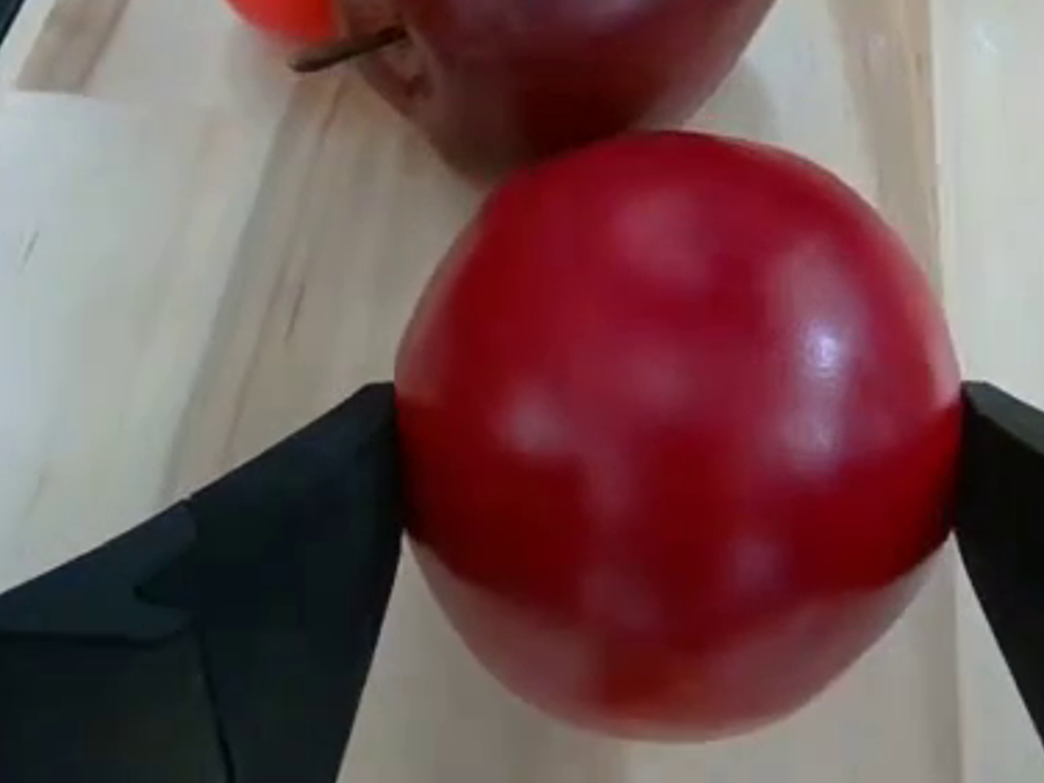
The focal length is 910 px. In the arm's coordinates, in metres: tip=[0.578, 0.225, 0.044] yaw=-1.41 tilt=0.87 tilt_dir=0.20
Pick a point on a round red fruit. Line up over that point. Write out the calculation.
Round red fruit: pixel (673, 426)
Going straight down, the gripper lands at: (699, 433)
Error right in the image ≈ -0.004 m
Error up in the image ≈ -0.010 m
Image right, in the arm's axes = (cos(yaw), sin(yaw)) = (cos(-1.41), sin(-1.41)) = (0.160, -0.987)
Image up, in the arm's axes = (-sin(yaw), cos(yaw)) = (0.987, 0.160)
Move = error right × image right + error up × image up = -0.004 × (0.160, -0.987) + (-0.010) × (0.987, 0.160) = (-0.011, 0.002) m
Goal = tip + move = (0.578, 0.225) + (-0.011, 0.002) = (0.567, 0.227) m
Length of the move = √((-0.011)² + 0.002²) = 0.011 m
Lined up before the move (within 0.02 m)? 0.011 < 0.02, so yes
